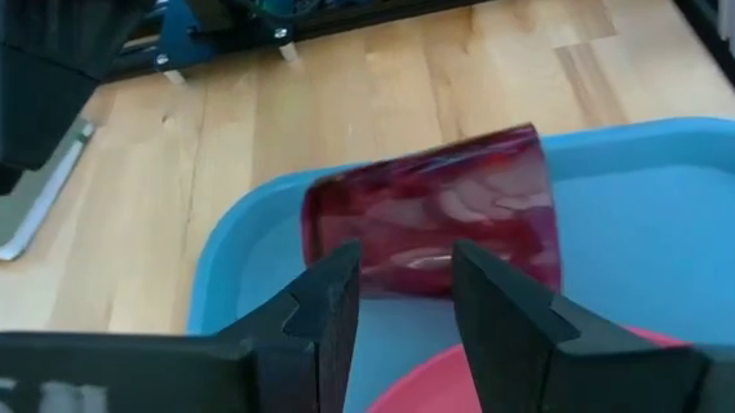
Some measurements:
gripper axis vs the maroon cup at (439, 218): inside 1cm? True or false? false
The maroon cup at (439, 218): how far in front of the fingers, along the direction the hand points? Use centimetres. Just the number. 6.1
